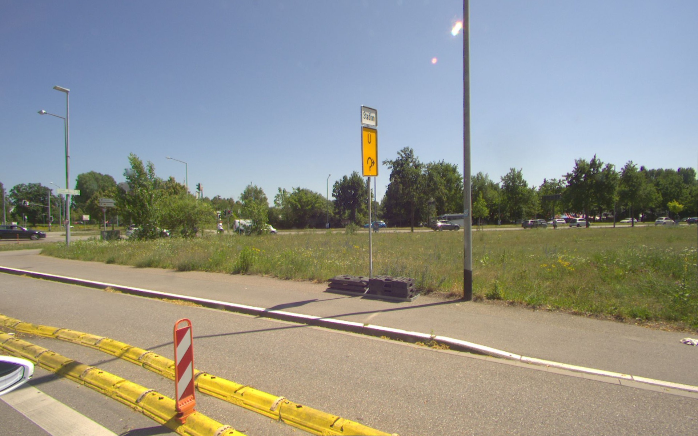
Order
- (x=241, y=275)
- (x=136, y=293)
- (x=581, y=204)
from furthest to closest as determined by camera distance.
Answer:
(x=581, y=204) > (x=241, y=275) > (x=136, y=293)

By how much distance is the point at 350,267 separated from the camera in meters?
9.40

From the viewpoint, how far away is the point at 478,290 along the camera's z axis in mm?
6827

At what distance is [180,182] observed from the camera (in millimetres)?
70919

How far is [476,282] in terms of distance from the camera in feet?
23.8

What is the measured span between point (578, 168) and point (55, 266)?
63402 mm

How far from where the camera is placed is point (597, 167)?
5259 cm

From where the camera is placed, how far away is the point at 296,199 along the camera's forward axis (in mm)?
66776

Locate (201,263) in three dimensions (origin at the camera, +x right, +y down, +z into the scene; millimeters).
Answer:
(-4506, 1146, 10911)

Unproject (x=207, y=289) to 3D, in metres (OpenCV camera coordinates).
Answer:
(-3.11, 1.38, 7.84)

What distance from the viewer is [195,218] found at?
26900mm

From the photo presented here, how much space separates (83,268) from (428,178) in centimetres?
3989

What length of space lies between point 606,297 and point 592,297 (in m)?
0.21

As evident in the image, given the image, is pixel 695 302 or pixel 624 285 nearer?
pixel 695 302

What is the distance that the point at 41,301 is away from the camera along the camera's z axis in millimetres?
7270

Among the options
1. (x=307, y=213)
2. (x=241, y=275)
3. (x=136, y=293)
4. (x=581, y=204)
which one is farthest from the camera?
(x=307, y=213)

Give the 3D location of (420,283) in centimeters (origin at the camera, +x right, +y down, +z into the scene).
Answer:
(141, 113, 709)

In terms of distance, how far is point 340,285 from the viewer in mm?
7226

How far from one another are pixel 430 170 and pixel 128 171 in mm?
32189

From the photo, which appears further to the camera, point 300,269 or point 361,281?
point 300,269

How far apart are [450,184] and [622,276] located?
65.9m

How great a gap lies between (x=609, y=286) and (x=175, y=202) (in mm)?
27223

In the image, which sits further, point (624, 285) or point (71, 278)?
point (71, 278)
